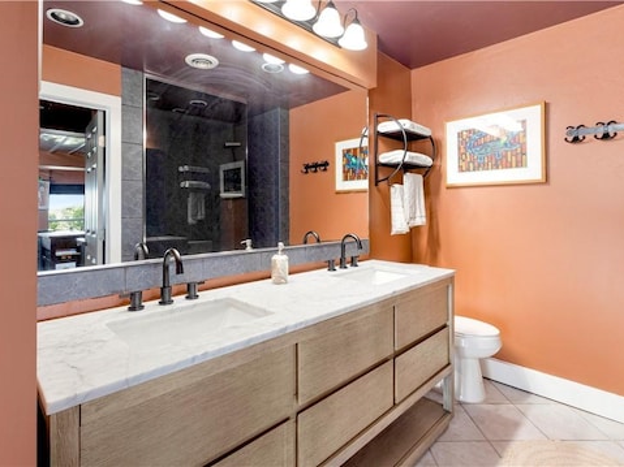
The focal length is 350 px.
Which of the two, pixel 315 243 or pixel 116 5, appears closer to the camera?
pixel 116 5

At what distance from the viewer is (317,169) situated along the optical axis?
2.02 m

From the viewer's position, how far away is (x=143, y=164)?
133 centimetres

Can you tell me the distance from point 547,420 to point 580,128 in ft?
5.62

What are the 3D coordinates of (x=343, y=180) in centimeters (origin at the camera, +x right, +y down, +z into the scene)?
(19, -34, 219)

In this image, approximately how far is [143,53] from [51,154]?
0.54 meters

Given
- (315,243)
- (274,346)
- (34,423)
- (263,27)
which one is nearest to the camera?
(34,423)

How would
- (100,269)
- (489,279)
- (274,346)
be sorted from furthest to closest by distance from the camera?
(489,279)
(100,269)
(274,346)

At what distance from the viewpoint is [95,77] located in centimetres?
122

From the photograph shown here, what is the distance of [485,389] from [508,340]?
370 millimetres

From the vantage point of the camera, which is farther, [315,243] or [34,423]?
[315,243]

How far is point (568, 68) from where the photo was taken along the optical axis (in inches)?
83.9

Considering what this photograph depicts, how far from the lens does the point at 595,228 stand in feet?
6.77

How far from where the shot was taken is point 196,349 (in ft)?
2.77

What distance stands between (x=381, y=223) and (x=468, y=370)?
1088 millimetres

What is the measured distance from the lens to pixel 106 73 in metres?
1.24

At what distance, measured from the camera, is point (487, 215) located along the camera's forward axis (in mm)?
2463

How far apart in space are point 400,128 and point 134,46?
1.60m

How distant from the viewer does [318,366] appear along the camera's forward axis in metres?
1.13

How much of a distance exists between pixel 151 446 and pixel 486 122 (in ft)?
8.49

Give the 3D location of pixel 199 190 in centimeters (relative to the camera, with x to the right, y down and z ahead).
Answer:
(-48, -18, 148)

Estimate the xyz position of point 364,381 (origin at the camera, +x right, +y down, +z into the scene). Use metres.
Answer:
(0.20, 0.56, 1.32)

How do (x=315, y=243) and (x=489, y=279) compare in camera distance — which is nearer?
(x=315, y=243)
